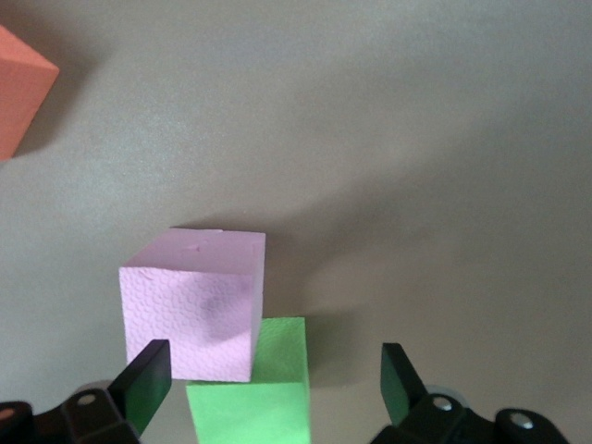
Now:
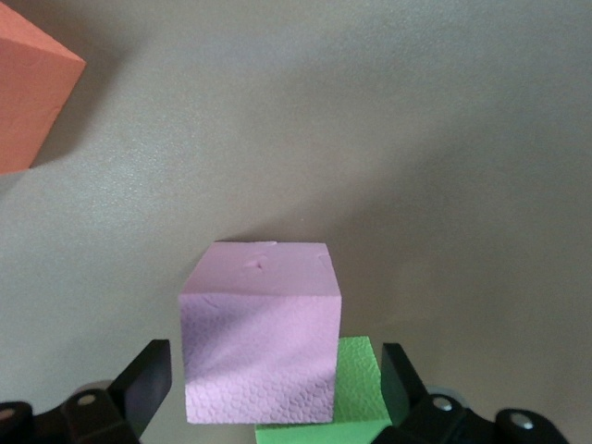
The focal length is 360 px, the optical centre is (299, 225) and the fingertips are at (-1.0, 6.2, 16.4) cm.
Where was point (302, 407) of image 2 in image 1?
[224, 367]
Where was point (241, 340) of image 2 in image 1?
[171, 308]
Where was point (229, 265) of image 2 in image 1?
[172, 247]
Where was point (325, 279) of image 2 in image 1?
[247, 262]
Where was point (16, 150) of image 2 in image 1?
[0, 142]
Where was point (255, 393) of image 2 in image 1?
[184, 353]
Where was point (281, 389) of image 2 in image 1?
[205, 351]
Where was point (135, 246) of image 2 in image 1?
[101, 229]
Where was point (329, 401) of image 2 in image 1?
[246, 364]
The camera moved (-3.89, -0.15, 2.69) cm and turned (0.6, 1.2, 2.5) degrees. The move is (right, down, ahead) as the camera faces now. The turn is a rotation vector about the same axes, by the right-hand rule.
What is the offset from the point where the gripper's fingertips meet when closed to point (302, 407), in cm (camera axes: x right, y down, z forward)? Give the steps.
Same point in image 1: (224, 367)
Lens distortion: small
With the camera's turn undone = (224, 367) rotated by (-0.6, -1.2, -2.5) degrees = (222, 375)
Disparity in x = 222 - 302 = -80 px
Pixels from centre = 222 - 299 = -77 px
Depth = (focal length × move right - pixels from centre × move ahead) / disparity = (360 × (-3.89) - (-77) × 2.69) / (-80) = (-1400.4 - (-207.13)) / (-80) = -1193.27 / (-80) = 14.9 cm
Right of the camera = (x - centre x) × depth / focal length = (302 - 299) × 14.9 / 360 = 0.1 cm
Down from the camera = (y - centre y) × depth / focal length = (407 - 225) × 14.9 / 360 = 7.5 cm
Offset = (right, down, depth) - fingertips = (0.1, 7.5, 14.9) - (-1.0, 6.2, 16.4) = (1.1, 1.3, -1.5) cm
Between the fingers? maybe
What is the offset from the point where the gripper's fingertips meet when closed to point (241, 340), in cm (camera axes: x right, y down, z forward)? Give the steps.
Same point in image 1: (171, 308)
Lens distortion: small
With the camera's turn undone = (171, 308) rotated by (-0.6, -1.2, -2.5) degrees = (166, 318)
Disparity in x = 166 - 241 = -75 px
Pixels from centre = 166 - 299 = -133 px
Depth = (focal length × move right - pixels from centre × move ahead) / disparity = (360 × (-3.89) - (-133) × 2.69) / (-75) = (-1400.4 - (-357.77)) / (-75) = -1042.63 / (-75) = 13.9 cm
Right of the camera = (x - centre x) × depth / focal length = (241 - 299) × 13.9 / 360 = -2.2 cm
Down from the camera = (y - centre y) × depth / focal length = (340 - 225) × 13.9 / 360 = 4.4 cm
Offset = (right, down, depth) - fingertips = (-2.2, 4.4, 13.9) - (-1.0, 6.2, 16.4) = (-1.2, -1.8, -2.5) cm
Between the fingers? no
